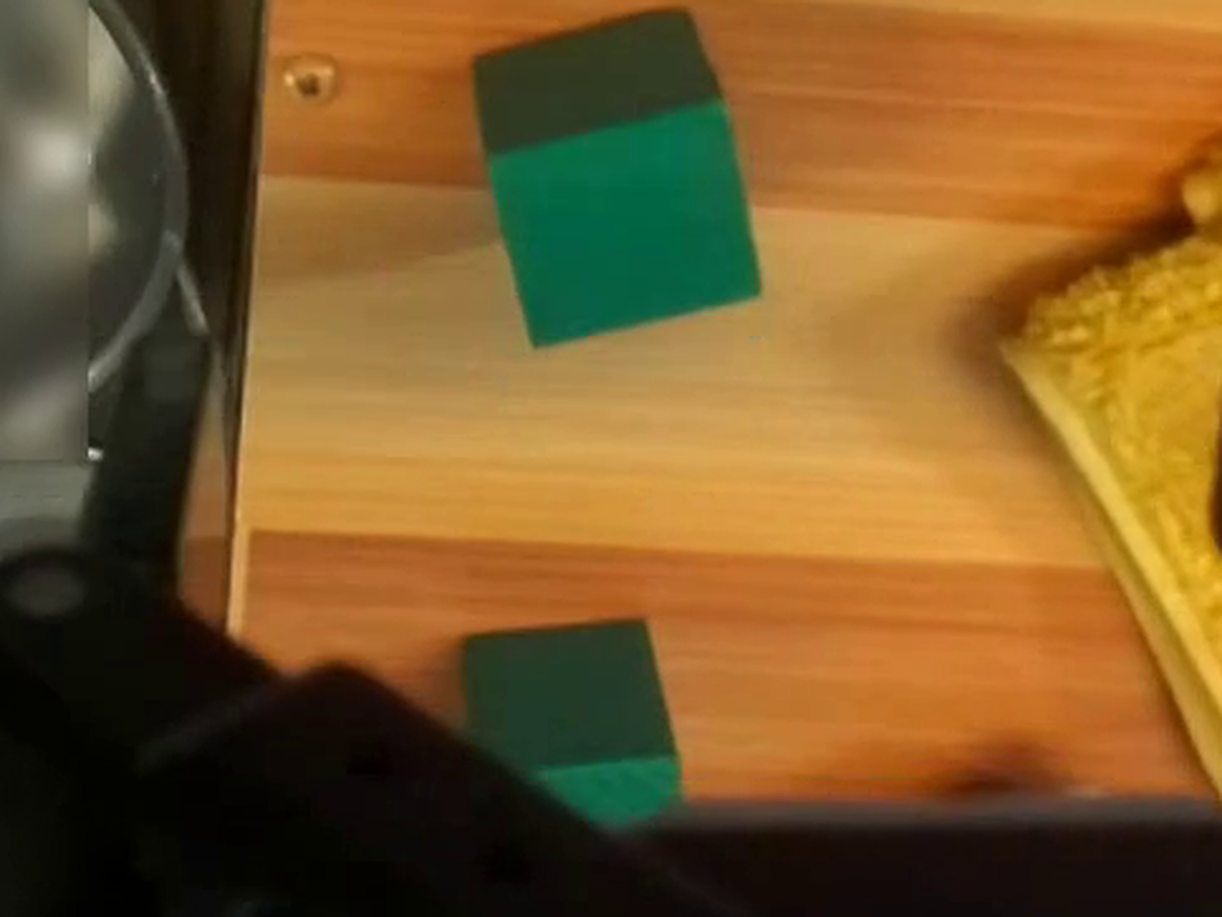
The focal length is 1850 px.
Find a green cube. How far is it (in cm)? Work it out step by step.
Position in the image: (612, 152)
Endpoints: (582, 30), (648, 318)
Size in pixels = √((648 - 582)² + (318 - 30)²) = 295 px
Physical size ≈ 3.7 cm
Depth = focal length · physical size / size in pixels = 1850 · 3.7 / 295 = 23.2 cm
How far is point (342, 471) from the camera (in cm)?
26.9
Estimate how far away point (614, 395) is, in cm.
26.5
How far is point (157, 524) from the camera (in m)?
0.12
